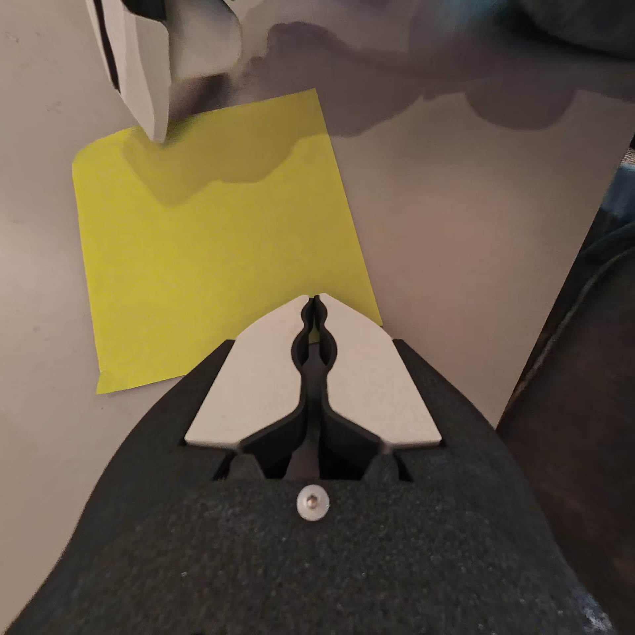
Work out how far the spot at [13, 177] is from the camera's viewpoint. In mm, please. 167 millimetres
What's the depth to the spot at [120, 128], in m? 0.169 metres
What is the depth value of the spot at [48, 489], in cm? 13.8 centimetres
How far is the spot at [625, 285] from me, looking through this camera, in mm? 151 millimetres
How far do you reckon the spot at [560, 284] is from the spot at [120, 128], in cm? 27.5 centimetres
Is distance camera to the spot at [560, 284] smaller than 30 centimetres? yep
